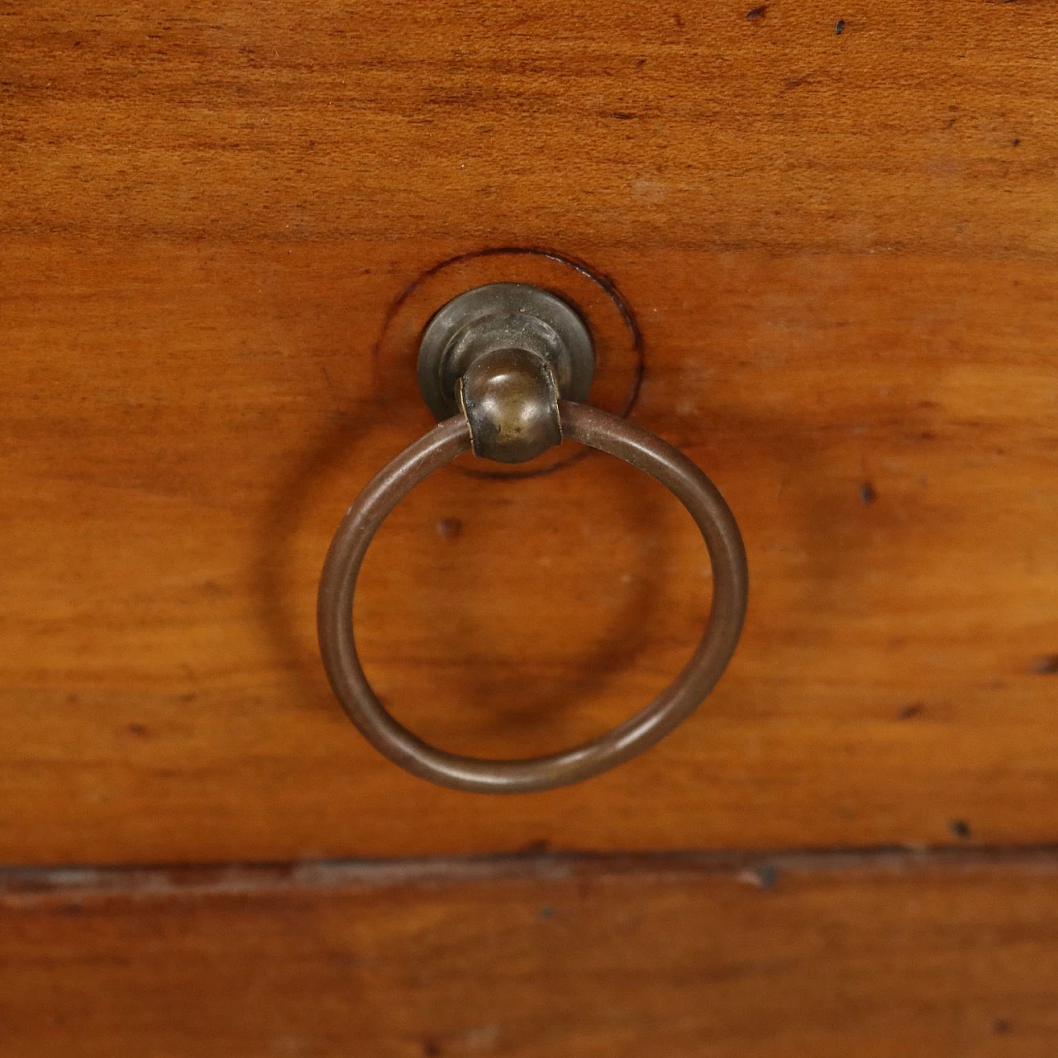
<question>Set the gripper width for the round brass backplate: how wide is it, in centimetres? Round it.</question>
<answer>About 2 centimetres.</answer>
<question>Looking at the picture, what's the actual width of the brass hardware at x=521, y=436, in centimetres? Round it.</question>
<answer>About 5 centimetres.</answer>
